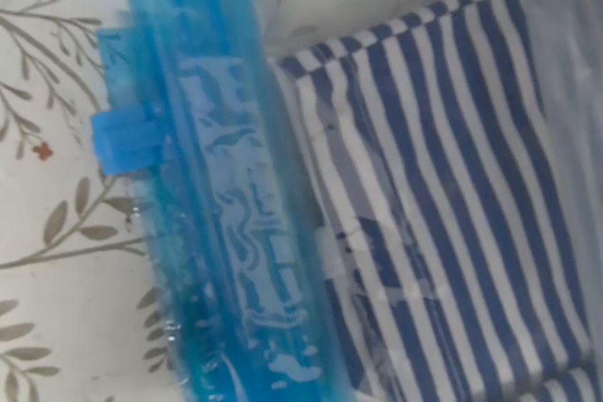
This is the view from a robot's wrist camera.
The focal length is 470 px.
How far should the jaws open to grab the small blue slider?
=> 1.7 cm
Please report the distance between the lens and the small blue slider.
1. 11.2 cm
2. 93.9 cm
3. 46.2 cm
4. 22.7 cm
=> 1.
